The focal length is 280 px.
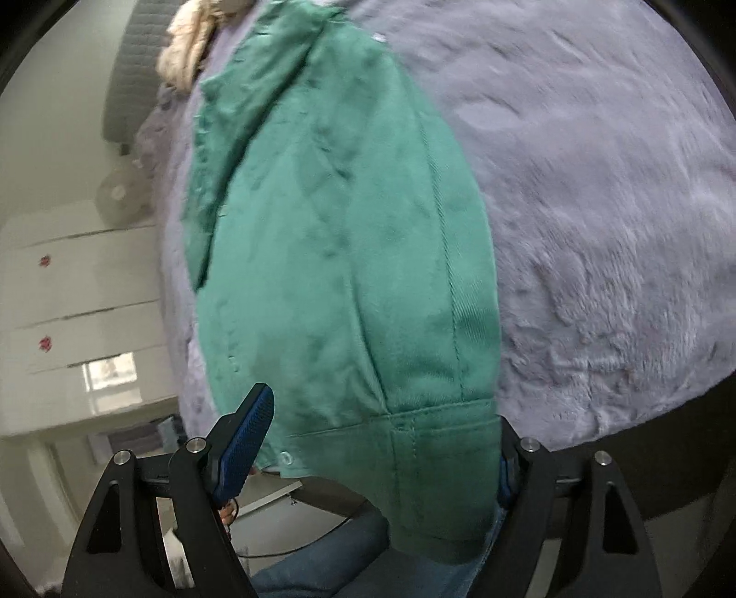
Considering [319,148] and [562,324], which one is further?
[319,148]

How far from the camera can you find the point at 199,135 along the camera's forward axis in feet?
1.289

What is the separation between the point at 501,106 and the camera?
0.081 meters

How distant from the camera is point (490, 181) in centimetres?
9.2

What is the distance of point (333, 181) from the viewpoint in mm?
132

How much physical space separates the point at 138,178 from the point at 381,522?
97.42 inches

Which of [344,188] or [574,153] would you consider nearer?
[574,153]

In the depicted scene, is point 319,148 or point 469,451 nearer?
point 469,451

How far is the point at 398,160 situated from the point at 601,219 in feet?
0.255

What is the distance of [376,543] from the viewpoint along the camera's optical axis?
298 mm

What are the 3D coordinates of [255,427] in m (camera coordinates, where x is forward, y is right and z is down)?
(0.095, -0.040, 0.042)

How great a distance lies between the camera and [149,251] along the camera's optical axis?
6.074 ft

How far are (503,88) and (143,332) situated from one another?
2362mm

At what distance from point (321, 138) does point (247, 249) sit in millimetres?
130

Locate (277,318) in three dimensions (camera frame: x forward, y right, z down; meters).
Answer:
(0.183, -0.056, 0.003)

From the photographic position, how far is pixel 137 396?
1523 millimetres

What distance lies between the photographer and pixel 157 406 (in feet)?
5.517

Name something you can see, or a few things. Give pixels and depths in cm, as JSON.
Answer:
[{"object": "blanket", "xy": [598, 207], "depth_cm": 6.5}]
